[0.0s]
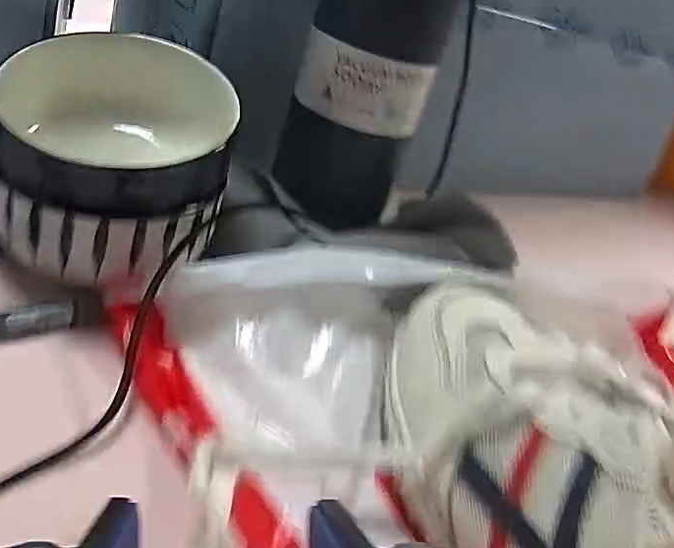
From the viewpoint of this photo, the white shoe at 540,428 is 23.9 centimetres away.
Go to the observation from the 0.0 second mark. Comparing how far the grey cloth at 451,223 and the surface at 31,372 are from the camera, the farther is the grey cloth at 451,223.
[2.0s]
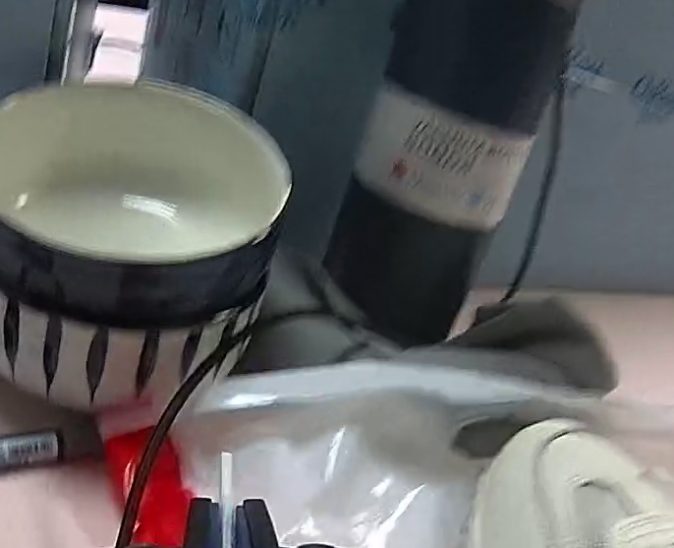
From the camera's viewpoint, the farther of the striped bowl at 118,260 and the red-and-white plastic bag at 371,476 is the red-and-white plastic bag.
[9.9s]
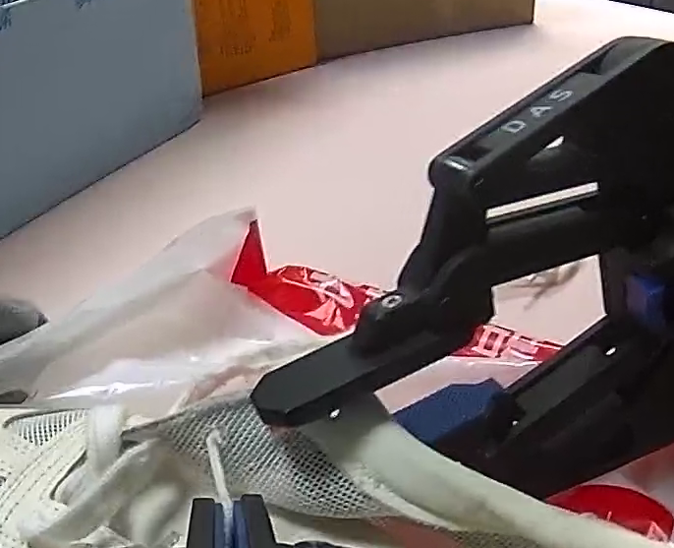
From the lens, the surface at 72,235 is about 42.1 centimetres away.
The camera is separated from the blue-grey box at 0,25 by 38.2 centimetres.
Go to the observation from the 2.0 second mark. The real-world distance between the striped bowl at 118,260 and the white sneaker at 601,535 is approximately 15.9 centimetres.
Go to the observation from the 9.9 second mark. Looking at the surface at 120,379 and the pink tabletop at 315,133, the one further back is the pink tabletop at 315,133.
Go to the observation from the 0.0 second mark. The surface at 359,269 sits 32.8 centimetres from the camera.
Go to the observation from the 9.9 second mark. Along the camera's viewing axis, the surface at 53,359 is 27.0 centimetres out.
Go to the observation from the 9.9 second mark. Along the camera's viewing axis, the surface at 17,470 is 17.2 centimetres out.
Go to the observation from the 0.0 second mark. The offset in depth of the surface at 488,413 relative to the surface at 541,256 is -24.4 centimetres.
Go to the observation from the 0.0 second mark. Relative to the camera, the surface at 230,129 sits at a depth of 31.2 centimetres.
